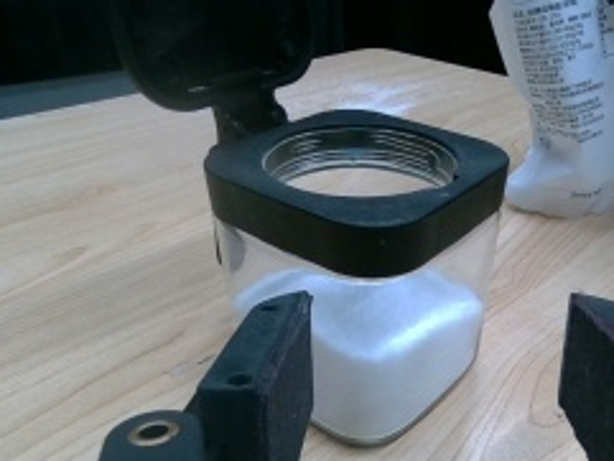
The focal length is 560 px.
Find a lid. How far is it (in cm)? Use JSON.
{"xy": [368, 235], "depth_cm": 12.9}
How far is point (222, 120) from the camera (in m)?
0.18
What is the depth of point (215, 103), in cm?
17.2
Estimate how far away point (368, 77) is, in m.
0.56
